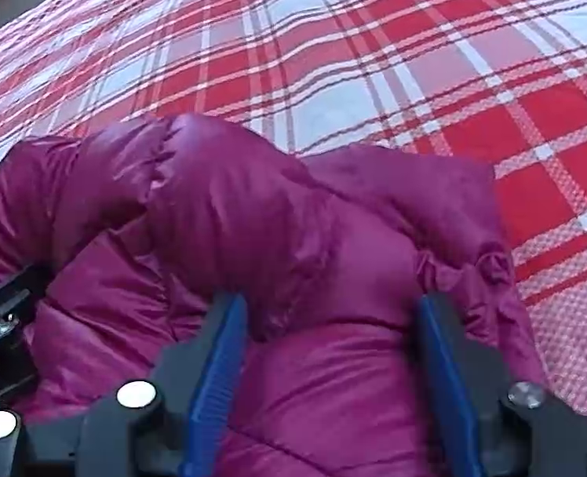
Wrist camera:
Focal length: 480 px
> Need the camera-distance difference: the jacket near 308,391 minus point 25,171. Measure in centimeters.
-5.4 centimeters
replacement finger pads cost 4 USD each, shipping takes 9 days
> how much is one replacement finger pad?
One replacement finger pad costs 4 USD.
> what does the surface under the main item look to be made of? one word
Fabric
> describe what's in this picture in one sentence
A gripper with two blue-edged dark fingers is at a puffy magenta-purple fabric item lying on a red and white plaid cloth.
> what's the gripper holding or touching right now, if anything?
The gripper's fingers are up against a puffy, shiny purple fabric item.
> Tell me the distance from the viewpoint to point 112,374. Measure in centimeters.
12.2 centimeters
